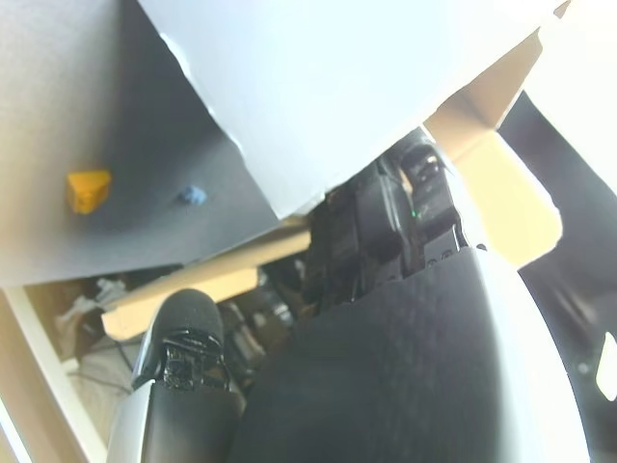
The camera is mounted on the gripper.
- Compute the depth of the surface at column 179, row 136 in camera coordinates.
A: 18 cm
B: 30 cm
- B: 30 cm
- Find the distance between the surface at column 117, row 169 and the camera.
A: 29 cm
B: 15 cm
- A: 29 cm
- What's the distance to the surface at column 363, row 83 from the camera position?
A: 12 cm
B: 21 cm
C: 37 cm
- A: 12 cm
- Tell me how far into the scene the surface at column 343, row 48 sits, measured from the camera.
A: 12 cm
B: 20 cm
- A: 12 cm
